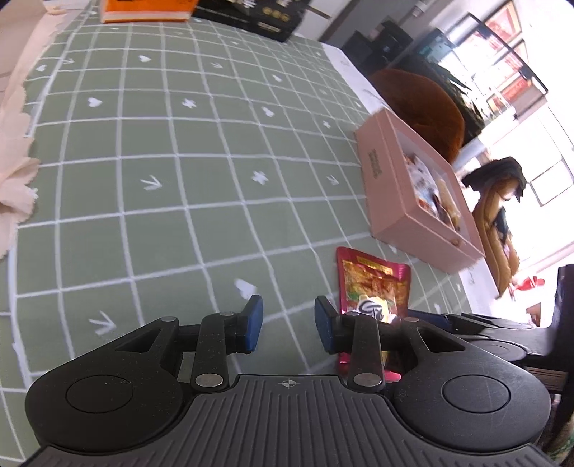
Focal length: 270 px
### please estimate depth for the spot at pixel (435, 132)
approximately 86.9 centimetres

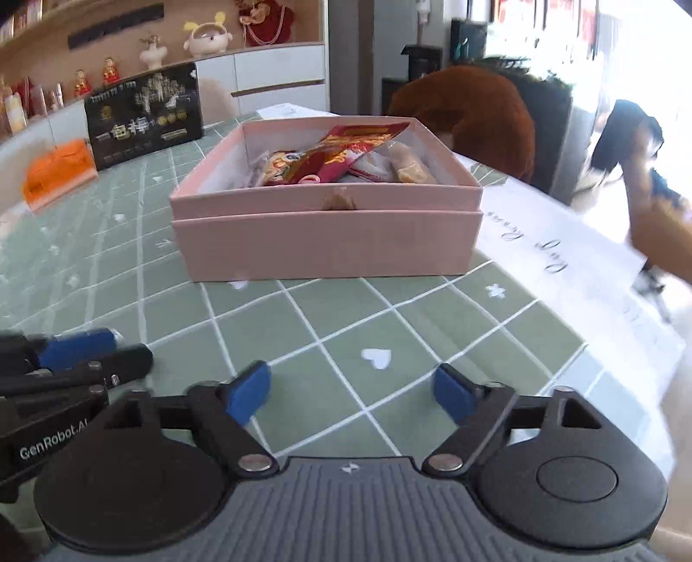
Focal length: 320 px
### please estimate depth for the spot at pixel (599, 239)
approximately 23.7 centimetres

